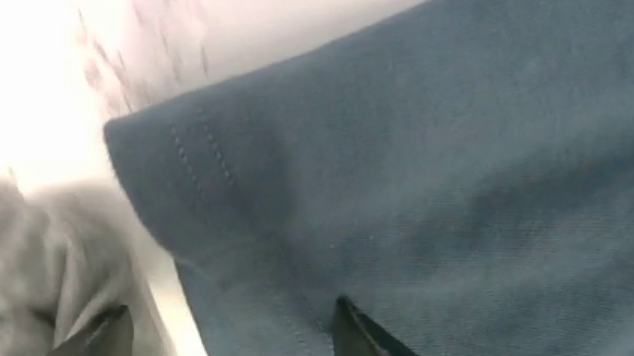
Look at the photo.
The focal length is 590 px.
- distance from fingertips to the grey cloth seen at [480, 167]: 6.8 cm
